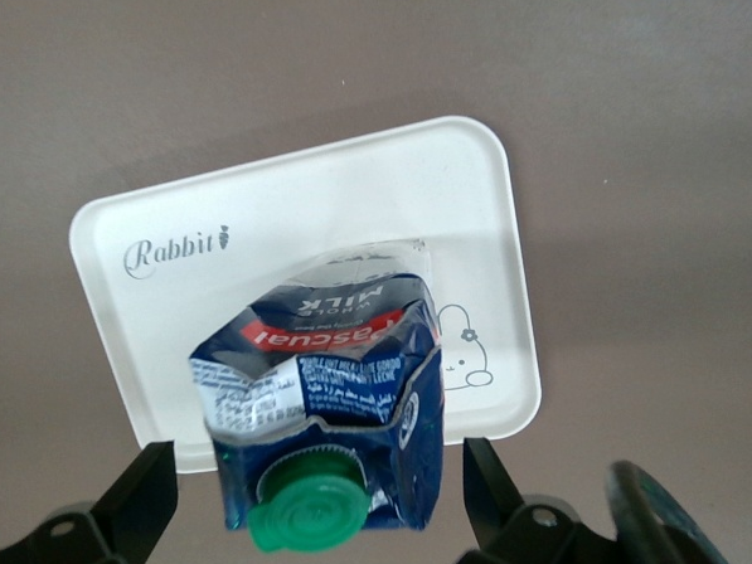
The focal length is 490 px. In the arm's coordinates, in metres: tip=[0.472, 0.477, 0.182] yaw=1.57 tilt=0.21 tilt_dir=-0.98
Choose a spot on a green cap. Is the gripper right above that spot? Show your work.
Green cap: at (314, 507)
Spot straight below the gripper: (319, 447)
Offset right in the picture ≈ 0.005 m
Offset up in the picture ≈ 0.001 m
Picture right, in the arm's axes = (cos(yaw), sin(yaw)) = (cos(1.57), sin(1.57)) = (0.001, 1.000)
Picture up, in the arm's axes = (-sin(yaw), cos(yaw)) = (-1.000, 0.001)
Move = offset right × picture right + offset up × picture up = 0.005 × (0.001, 1.000) + 0.001 × (-1.000, 0.001) = (-0.001, 0.005) m
Target = tip + move = (0.472, 0.477) + (-0.001, 0.005) = (0.471, 0.482) m
Length of the move = √((-0.001)² + 0.005²) = 0.005 m
Lined up (within 0.02 m)? 0.005 < 0.02, so yes
